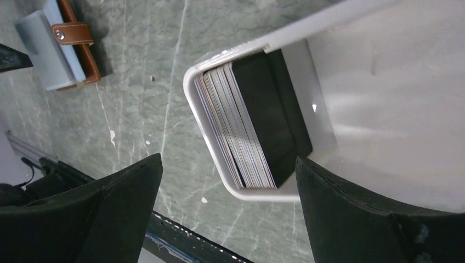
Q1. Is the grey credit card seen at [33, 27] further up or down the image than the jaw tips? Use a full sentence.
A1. The grey credit card seen at [33, 27] is further up in the image.

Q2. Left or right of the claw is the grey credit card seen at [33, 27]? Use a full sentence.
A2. Horizontally, the grey credit card seen at [33, 27] is offset from the gripper to the left.

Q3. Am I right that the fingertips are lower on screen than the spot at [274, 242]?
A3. No.

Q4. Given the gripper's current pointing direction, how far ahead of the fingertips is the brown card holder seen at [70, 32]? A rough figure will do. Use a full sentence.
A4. Measured along the approach axis, the fingertips are short of the brown card holder seen at [70, 32] by 16 centimetres.

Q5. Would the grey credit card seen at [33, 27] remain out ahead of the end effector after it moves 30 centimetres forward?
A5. No

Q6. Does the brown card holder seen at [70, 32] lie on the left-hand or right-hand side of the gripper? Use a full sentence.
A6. With the gripper as reference, the brown card holder seen at [70, 32] sits to the left.

